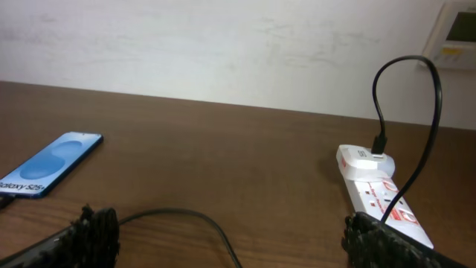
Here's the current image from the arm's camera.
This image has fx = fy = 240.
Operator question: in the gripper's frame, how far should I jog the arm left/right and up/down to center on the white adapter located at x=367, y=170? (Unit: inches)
7.3 right and 4.6 down

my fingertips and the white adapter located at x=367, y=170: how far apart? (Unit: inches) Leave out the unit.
12.1

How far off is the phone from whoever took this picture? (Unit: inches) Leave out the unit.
13.0

